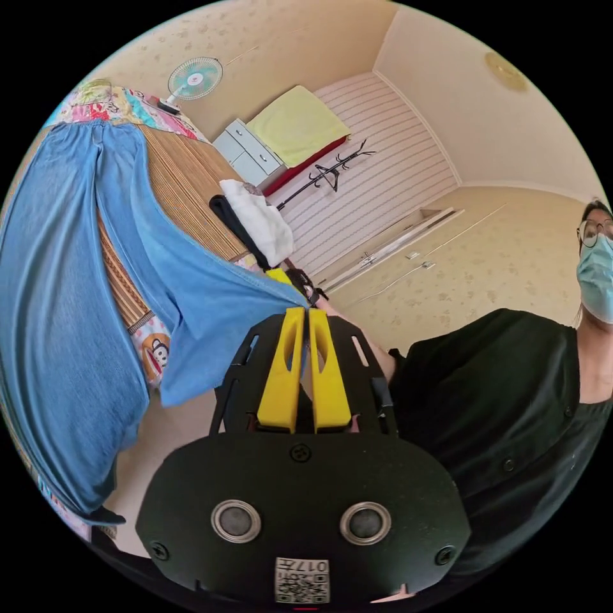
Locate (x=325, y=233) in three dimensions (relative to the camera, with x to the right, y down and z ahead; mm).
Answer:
(313, -1631, 3423)

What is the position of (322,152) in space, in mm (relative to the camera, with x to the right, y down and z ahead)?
(198, -2738, 2322)

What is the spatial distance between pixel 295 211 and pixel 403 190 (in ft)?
7.173

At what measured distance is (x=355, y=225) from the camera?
3292 mm

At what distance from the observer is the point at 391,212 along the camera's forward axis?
3053 millimetres

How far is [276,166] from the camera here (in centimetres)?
218.6

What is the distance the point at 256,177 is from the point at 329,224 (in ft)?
5.384

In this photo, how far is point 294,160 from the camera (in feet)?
7.393

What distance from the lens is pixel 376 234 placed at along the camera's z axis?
3371 millimetres

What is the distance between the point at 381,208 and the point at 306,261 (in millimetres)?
1926

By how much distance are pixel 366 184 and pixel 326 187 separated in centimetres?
77.3

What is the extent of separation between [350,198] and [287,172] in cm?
126.7

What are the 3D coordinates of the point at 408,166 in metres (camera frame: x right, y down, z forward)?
(1.895, -2.838, 2.456)

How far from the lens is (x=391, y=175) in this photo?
8.587ft

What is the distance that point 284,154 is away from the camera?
7.186 ft

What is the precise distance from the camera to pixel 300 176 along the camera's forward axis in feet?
8.812

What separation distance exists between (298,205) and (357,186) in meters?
1.189

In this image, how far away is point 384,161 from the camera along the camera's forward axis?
2465mm
